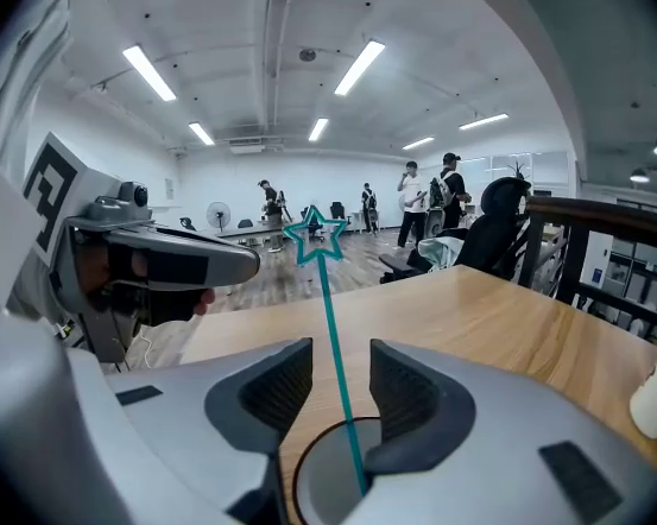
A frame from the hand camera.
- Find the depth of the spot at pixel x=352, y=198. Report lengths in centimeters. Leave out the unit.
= 552.0
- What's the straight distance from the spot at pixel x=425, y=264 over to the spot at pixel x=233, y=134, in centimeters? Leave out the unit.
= 528.7
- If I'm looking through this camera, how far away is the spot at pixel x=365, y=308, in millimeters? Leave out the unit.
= 374
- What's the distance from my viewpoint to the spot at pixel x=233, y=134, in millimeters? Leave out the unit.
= 3753
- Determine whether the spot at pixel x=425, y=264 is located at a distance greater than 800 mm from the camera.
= yep
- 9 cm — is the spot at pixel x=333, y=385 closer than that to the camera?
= nope
